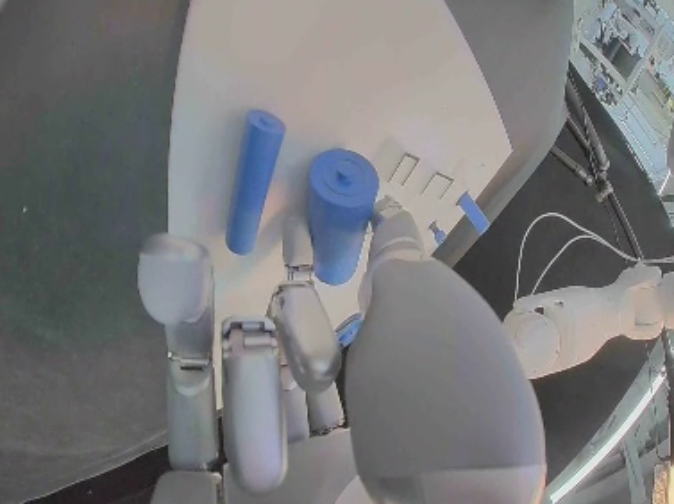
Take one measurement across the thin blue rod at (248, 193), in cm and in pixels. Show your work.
Actual size ≈ 4.8 cm
Edge pixels: (234, 253), (269, 113)
Size in pixels = √((269 − 234)² + (253 − 113)²) = 144 px
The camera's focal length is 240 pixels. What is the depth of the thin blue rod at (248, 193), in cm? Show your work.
Depth = focal length × actual size / size in pixels = 240 × 4.8 / 144 = 8.0 cm
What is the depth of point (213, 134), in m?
0.068
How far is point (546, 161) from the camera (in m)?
0.537
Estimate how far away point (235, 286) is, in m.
0.135
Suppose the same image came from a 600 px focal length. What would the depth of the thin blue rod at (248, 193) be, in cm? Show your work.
Depth = focal length × actual size / size in pixels = 600 × 4.8 / 144 = 20.0 cm
